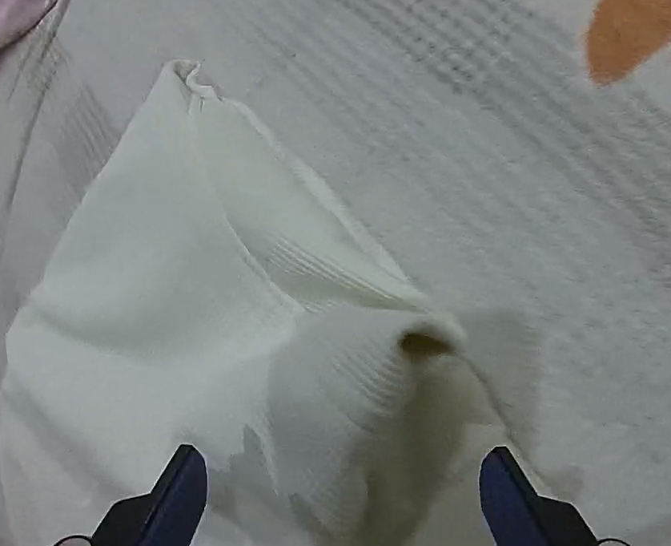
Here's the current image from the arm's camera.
Query: Is the spot at pixel (554, 131) nearer than 40 centimetres to the camera or not? Return a boolean.
Result: True
Query: Which is further into the scene, the spot at pixel (299, 94) or the spot at pixel (510, 131)?
Result: spot at pixel (299, 94)
Query: Ranking the spot at pixel (401, 262) and the spot at pixel (548, 225) by distance from the camera, which comes out farther?
Result: spot at pixel (401, 262)
Query: Check whether the distance from the camera to the spot at pixel (620, 394) exceeds 12 centimetres. Return a boolean.
Result: True
Query: Compute the norm of the vector from the spot at pixel (620, 394) to the spot at pixel (548, 225). (in centimetres) Roughly is fine.
Result: 7
Query: At what distance from the camera does the spot at pixel (634, 27) appear, in centimetres? Roughly is fine.
Result: 16
Query: What distance is there between the spot at pixel (401, 262) and the spot at pixel (299, 94), in centimetres? Roughly is fine.
Result: 11
